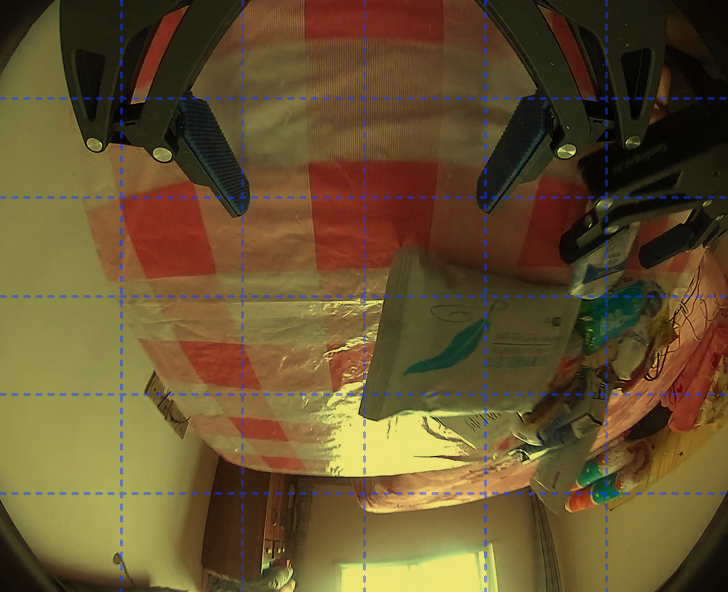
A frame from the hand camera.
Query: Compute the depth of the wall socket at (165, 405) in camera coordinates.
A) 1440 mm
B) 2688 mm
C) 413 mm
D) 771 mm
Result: D) 771 mm
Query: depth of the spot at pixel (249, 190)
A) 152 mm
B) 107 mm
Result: B) 107 mm
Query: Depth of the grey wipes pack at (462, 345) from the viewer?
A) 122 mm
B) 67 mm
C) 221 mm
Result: A) 122 mm
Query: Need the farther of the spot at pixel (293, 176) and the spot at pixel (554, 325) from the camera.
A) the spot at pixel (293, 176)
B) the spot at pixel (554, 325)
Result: B) the spot at pixel (554, 325)
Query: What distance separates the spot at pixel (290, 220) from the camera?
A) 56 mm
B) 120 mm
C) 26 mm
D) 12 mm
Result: B) 120 mm
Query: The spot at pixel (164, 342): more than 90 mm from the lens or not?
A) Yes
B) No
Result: A) Yes
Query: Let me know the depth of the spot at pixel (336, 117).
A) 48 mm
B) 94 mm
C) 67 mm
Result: B) 94 mm
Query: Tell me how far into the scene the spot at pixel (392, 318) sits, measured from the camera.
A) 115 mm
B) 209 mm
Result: A) 115 mm
